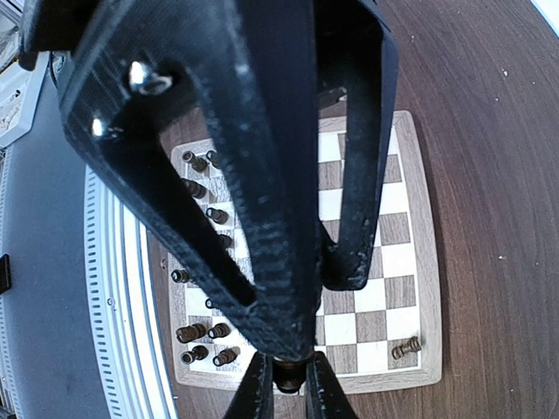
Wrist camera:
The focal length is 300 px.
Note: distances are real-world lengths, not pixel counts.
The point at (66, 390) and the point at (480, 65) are 80.7 cm apart.
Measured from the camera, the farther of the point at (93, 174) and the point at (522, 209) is the point at (93, 174).
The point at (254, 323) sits 6.3 cm from the camera.
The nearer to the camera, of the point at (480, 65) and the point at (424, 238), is the point at (424, 238).
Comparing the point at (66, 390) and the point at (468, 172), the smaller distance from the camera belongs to the point at (468, 172).
